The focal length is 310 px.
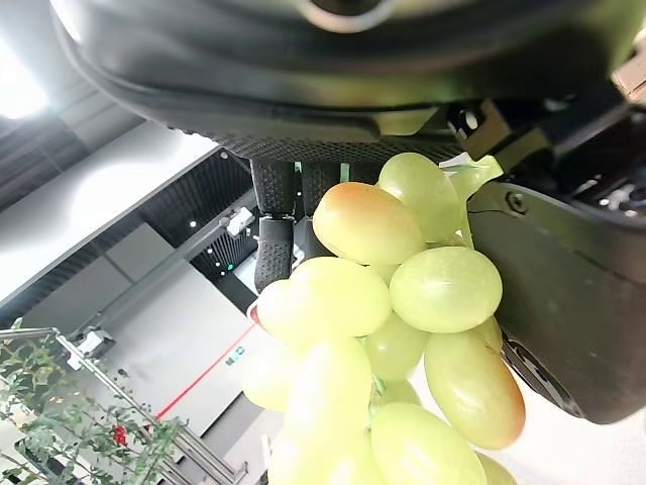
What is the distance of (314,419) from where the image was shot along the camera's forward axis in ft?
0.227

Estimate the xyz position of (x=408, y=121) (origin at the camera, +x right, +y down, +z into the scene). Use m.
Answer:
(0.014, -0.026, 0.061)

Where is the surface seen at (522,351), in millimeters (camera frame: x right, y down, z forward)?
(46, 25, 79)

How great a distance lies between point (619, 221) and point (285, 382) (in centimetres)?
7.9

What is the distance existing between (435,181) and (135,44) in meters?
0.071

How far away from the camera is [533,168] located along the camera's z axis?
2.19 inches

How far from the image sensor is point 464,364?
0.074 m

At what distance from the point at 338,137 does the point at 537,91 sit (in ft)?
0.115

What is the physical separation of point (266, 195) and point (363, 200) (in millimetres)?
71

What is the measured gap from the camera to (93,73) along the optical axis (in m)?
0.052

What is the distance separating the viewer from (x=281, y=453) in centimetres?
8.2

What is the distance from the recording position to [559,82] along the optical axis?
0.159 ft

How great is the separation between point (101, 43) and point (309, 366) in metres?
0.071

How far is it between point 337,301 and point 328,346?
0.037 ft

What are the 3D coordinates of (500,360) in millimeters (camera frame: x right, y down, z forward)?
(40, 27, 77)

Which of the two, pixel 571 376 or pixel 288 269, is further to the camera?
pixel 288 269

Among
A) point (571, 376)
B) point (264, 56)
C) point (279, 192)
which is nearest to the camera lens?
point (264, 56)

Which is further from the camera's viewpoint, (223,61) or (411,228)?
(411,228)

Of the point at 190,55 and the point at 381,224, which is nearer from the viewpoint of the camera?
the point at 190,55

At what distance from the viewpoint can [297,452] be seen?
0.248ft

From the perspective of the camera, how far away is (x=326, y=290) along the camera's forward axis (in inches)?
2.98

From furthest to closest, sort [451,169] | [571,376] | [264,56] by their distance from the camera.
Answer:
1. [451,169]
2. [571,376]
3. [264,56]

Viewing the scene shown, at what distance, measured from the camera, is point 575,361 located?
2.54 inches
